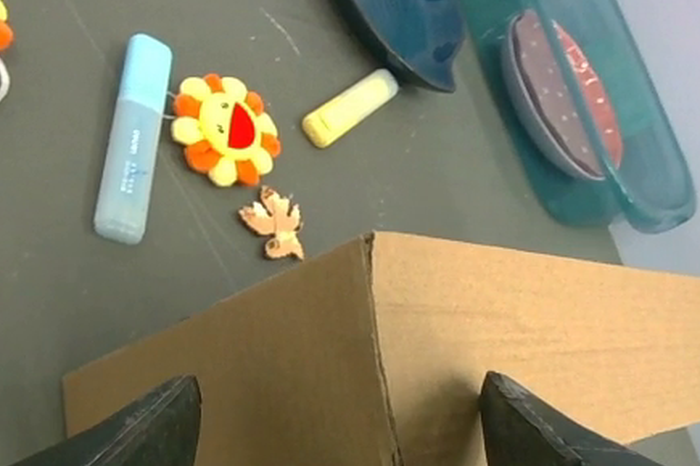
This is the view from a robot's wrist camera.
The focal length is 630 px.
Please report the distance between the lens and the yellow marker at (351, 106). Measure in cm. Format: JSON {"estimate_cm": 43.7}
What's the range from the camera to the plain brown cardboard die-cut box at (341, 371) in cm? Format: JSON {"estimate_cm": 13.8}
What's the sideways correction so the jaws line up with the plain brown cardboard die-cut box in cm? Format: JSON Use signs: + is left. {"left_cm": -0.1}
